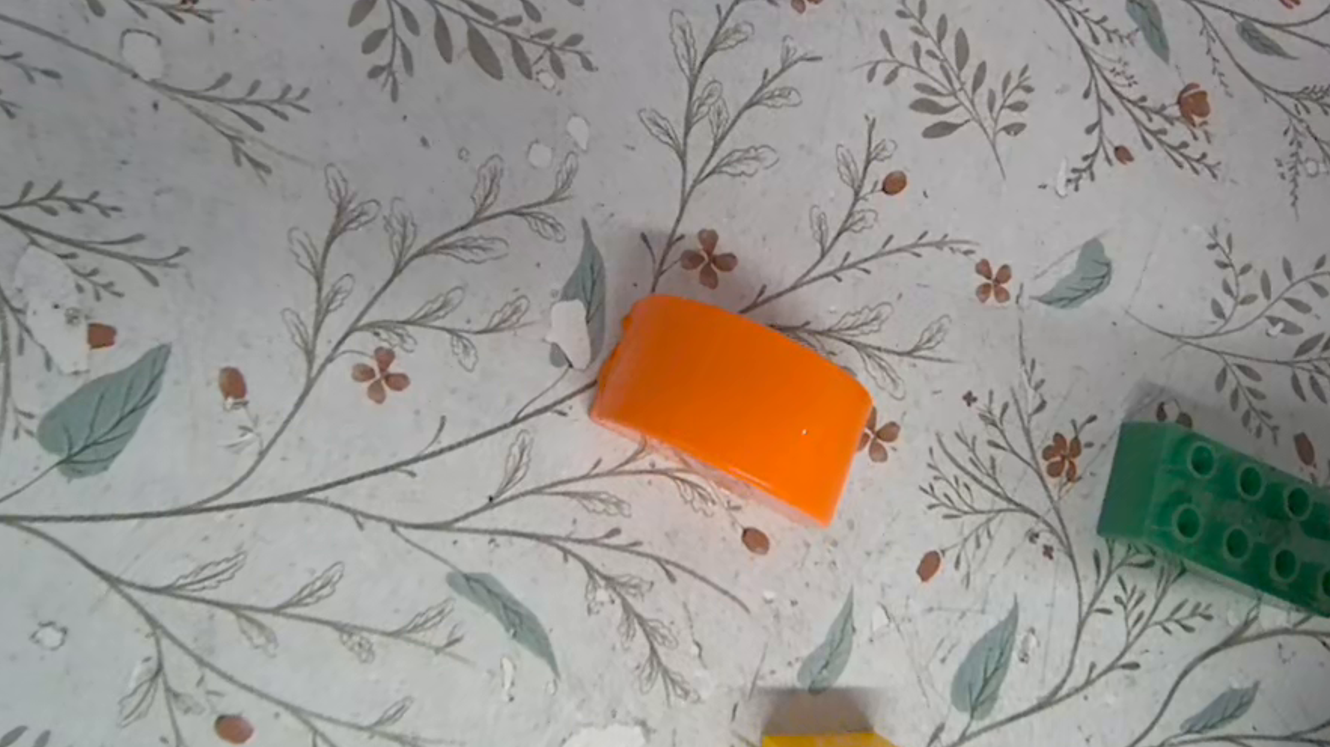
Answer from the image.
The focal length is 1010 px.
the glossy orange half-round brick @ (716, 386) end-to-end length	6.0 cm
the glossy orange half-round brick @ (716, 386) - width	3.2 cm
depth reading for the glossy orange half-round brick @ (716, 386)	22.6 cm
